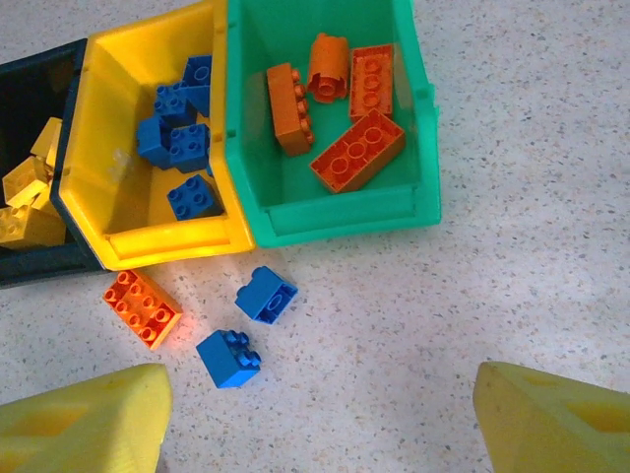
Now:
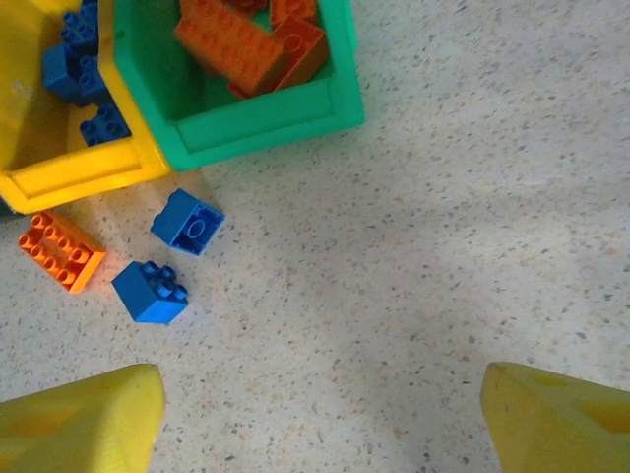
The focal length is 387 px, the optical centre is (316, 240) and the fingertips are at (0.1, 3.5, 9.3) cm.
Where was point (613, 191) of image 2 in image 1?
out of view
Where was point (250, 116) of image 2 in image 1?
[338, 210]
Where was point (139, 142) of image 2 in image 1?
[231, 222]
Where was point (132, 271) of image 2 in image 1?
[216, 339]
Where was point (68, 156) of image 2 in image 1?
[163, 226]
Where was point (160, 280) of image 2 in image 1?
[241, 350]
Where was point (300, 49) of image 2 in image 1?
[380, 143]
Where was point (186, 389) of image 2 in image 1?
[255, 452]
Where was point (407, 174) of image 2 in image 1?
[473, 269]
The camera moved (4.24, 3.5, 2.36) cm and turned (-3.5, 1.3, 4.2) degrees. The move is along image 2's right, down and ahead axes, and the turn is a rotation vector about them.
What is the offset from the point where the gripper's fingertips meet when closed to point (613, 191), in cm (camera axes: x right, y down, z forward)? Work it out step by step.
Same point in image 1: out of view, so can't triangulate
Depth ≈ 19.6 cm
Right of the camera ≈ 15.3 cm
Down from the camera ≈ -2.5 cm
Offset = (right, down, depth) - fingertips = (15.3, -2.5, 19.6) - (0.1, 3.5, 9.3) = (15.2, -6.0, 10.3) cm
If I closed now, would that point be between the fingertips? no
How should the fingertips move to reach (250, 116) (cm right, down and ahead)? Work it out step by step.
Same point in image 1: (338, 210)
Lens distortion: small
Corrected for the turn = (338, 210) rotated by (3.5, -1.3, -4.2) degrees = (326, 185)
Shift in x = 326 - 250 = 76 px
Pixels from centre = 326 - 316 = 10 px
Depth = (focal length × move right - pixels from centre × move ahead) / shift = (387 × 4.24 - 10 × 2.36) / 76 = (1640.88 - 23.6) / 76 = 1617.28 / 76 = 21.3 cm
Right of the camera = (x - centre x) × depth / focal length = (250 - 316) × 21.3 / 387 = -3.6 cm
Down from the camera = (y - centre y) × depth / focal length = (116 - 240) × 21.3 / 387 = -6.8 cm
Offset = (right, down, depth) - fingertips = (-3.6, -6.8, 21.3) - (0.1, 3.5, 9.3) = (-3.7, -10.3, 12.0) cm
If I closed now, would that point be between the fingertips? no
